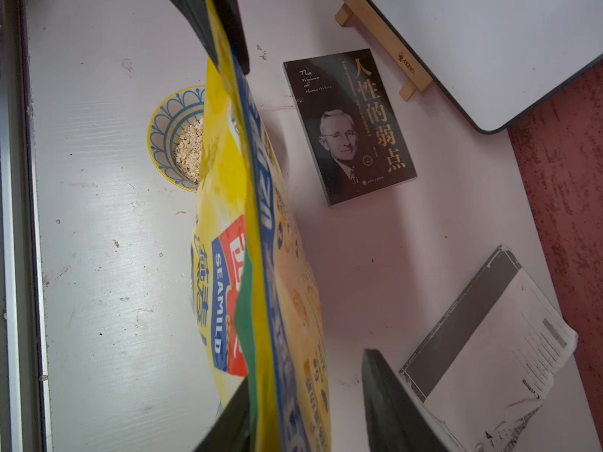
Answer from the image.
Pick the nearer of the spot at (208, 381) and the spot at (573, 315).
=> the spot at (208, 381)
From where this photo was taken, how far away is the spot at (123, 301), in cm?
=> ~30.3 cm
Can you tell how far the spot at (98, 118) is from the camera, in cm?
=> ~32.8 cm
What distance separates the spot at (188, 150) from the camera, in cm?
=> ~30.7 cm
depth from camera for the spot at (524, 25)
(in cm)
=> ~28.5 cm
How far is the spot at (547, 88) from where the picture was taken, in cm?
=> ~29.9 cm
